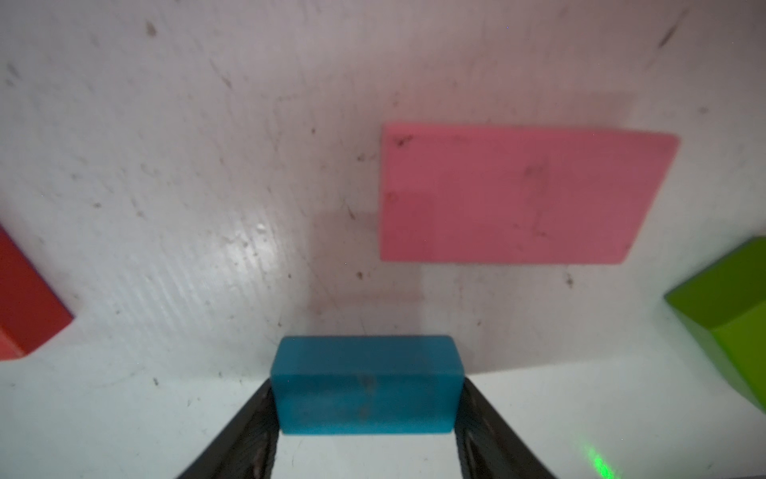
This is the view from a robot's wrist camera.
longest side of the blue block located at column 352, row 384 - 0.06m
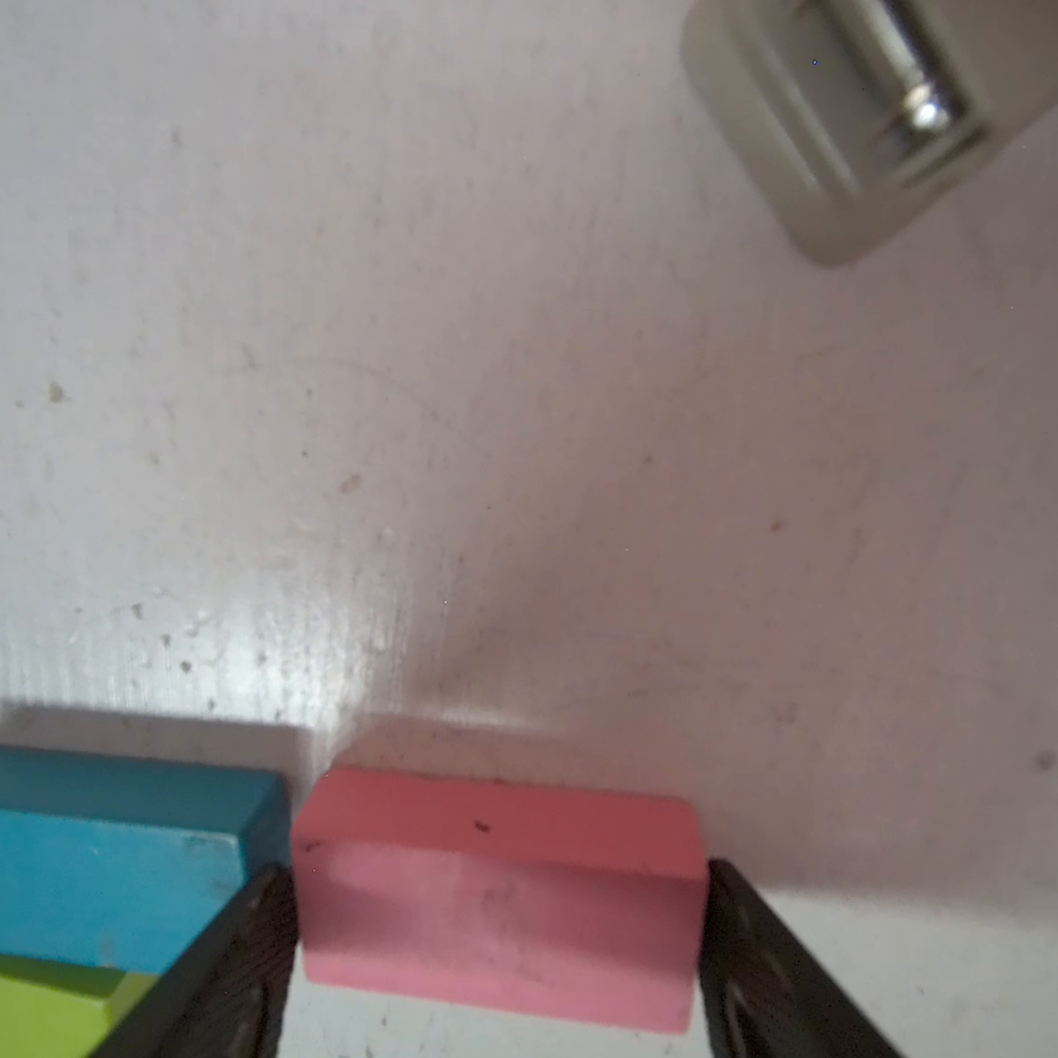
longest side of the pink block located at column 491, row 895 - 0.06m
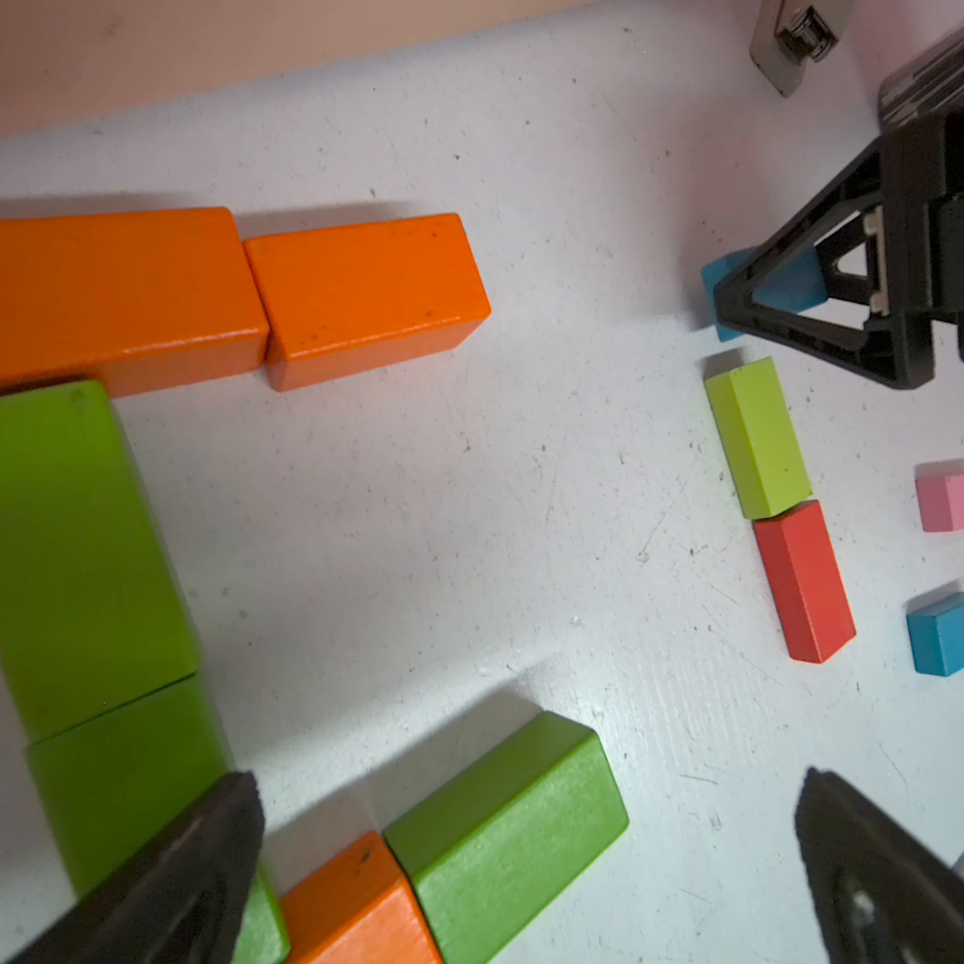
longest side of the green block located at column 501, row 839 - 0.06m
